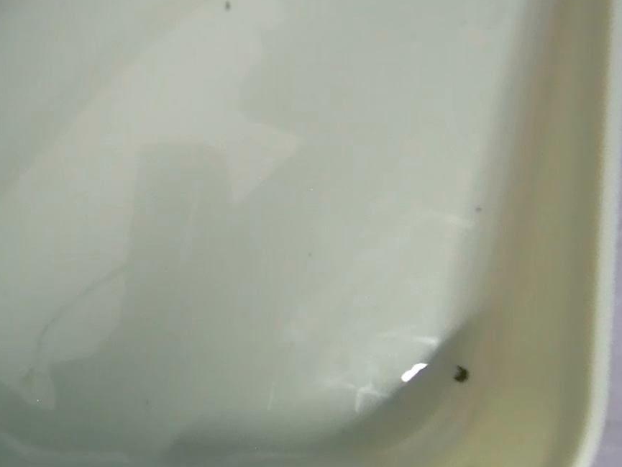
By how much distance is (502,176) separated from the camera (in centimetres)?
10.3

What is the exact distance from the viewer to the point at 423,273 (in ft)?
0.33

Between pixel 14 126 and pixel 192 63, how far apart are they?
33 millimetres

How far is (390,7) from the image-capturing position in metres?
0.09

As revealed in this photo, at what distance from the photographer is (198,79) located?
0.281 feet

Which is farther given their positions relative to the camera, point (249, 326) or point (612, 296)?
point (612, 296)

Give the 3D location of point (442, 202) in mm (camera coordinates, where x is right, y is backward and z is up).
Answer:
(24, -100, 5)

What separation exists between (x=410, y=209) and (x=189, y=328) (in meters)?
0.05

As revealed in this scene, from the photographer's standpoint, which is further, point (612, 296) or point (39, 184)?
point (612, 296)

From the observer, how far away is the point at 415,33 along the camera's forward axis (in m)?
0.10

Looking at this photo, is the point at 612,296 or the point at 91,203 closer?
the point at 91,203

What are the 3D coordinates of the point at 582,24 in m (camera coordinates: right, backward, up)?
(0.050, -0.107, 0.036)

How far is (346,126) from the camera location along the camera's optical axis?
0.305 feet

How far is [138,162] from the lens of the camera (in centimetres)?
8.4

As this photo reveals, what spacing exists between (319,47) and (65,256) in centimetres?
5.8

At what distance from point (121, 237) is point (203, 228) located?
15mm

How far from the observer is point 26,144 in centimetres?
7.9
